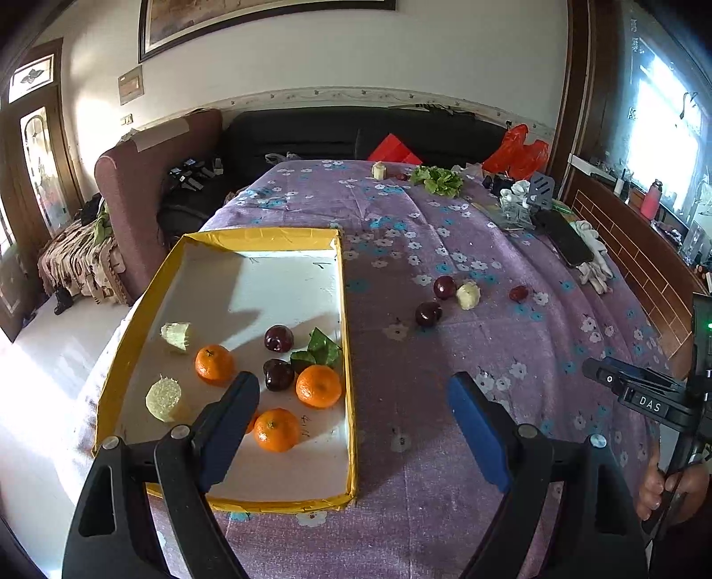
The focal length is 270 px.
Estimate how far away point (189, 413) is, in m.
0.197
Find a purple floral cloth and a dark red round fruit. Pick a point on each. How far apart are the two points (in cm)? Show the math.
Purple floral cloth: at (421, 513), depth ≈ 15.6 cm
Dark red round fruit: at (278, 338), depth ≈ 24.9 cm
Difference in the image plane ≈ 17.5 cm
Depth difference = 24.9 − 15.6 = 9.3 cm
Straight-line distance = √(difference in the image plane² + depth difference²) = √(17.5² + 9.3²) = 19.8 cm
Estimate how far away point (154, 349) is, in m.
0.241
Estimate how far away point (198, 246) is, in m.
0.343
